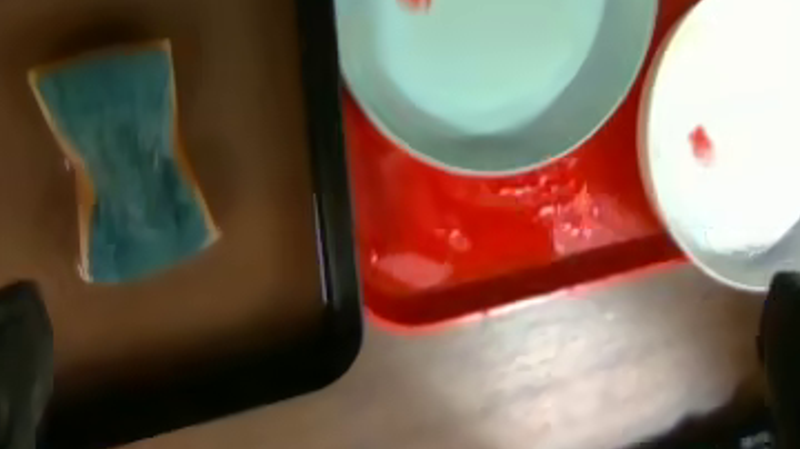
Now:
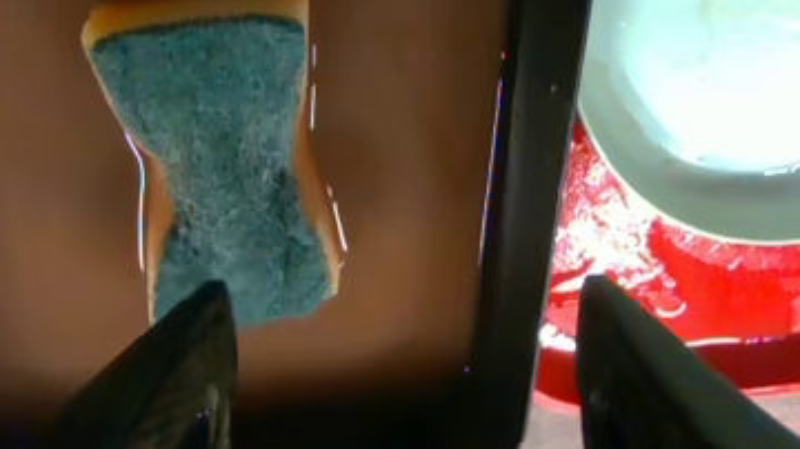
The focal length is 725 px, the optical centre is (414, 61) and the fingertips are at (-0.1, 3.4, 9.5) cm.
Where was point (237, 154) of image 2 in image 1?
[136, 144]
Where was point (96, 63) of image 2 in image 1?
[39, 93]
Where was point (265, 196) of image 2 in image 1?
[157, 172]
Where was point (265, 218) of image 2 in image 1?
[159, 188]
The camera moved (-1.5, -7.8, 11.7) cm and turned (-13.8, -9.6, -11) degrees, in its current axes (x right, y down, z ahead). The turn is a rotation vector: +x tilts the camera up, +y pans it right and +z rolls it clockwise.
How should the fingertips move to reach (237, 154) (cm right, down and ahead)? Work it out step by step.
In image 1: (136, 144)
Lens distortion: small
Corrected for the turn = (136, 144) rotated by (13.8, 9.6, 11) degrees = (272, -72)
Parallax in y = -72 - 154 = -226 px
Pixels from centre = -72 - 61 = -133 px
Depth = (focal length · move down - pixels from centre · move ahead) / parallax = (725 · (-7.8) - (-133) · 11.7) / (-226) = (-5655 - (-1556.1)) / (-226) = -4098.9 / (-226) = 18.1 cm
Right of the camera = (x - centre x) · depth / focal length = (237 - 414) · 18.1 / 725 = -4.4 cm
Down from the camera = (y - centre y) · depth / focal length = (154 - 61) · 18.1 / 725 = 2.3 cm
From the fingertips = (right, down, depth) - fingertips = (-4.4, 2.3, 18.1) - (-0.1, 3.4, 9.5) = (-4.3, -1.1, 8.6) cm
Would closing now pinch that exact spot? no
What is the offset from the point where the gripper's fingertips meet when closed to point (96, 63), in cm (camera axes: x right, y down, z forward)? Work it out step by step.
In image 1: (39, 93)
Lens distortion: small
Corrected for the turn = (39, 93) rotated by (13.8, 9.6, 11) degrees = (191, -138)
Parallax in y = -138 - 63 = -201 px
Pixels from centre = -138 - 61 = -199 px
Depth = (focal length · move down - pixels from centre · move ahead) / parallax = (725 · (-7.8) - (-199) · 11.7) / (-201) = (-5655 - (-2328.3)) / (-201) = -3326.7 / (-201) = 16.6 cm
Right of the camera = (x - centre x) · depth / focal length = (96 - 414) · 16.6 / 725 = -7.3 cm
Down from the camera = (y - centre y) · depth / focal length = (63 - 61) · 16.6 / 725 = 0.0 cm
From the fingertips = (right, down, depth) - fingertips = (-7.3, 0.0, 16.6) - (-0.1, 3.4, 9.5) = (-7.2, -3.4, 7.1) cm
Would closing now pinch that exact spot? no
